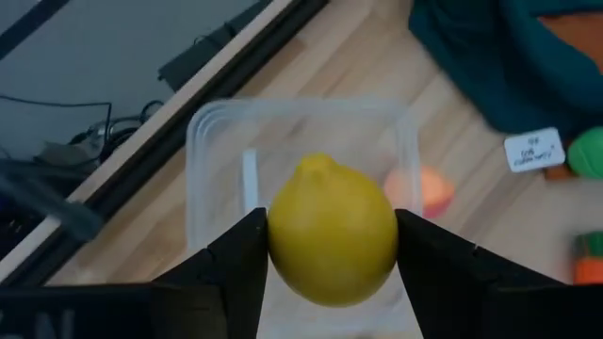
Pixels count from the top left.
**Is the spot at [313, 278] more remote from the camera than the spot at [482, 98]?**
nope

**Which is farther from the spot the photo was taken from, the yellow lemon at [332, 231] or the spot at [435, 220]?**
spot at [435, 220]

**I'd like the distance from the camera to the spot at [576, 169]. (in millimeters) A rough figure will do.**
290

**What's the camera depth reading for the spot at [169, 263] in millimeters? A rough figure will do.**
273

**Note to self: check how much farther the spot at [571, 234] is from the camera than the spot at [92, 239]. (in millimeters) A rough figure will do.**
48

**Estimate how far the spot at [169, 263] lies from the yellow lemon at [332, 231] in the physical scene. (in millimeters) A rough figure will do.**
239

